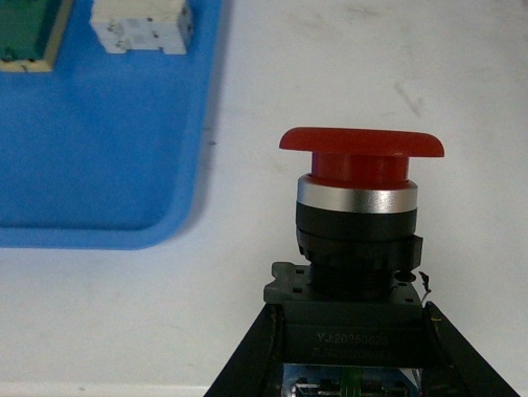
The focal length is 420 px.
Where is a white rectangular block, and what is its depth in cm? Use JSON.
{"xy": [140, 20], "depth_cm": 35.1}
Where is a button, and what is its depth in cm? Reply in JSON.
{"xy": [357, 217], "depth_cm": 8.9}
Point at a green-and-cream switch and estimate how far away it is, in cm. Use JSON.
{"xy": [25, 13], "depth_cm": 35.7}
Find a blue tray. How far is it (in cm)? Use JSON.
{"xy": [98, 164], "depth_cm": 32.9}
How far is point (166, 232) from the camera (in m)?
0.286
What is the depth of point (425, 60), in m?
0.390
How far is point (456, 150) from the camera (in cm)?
34.8
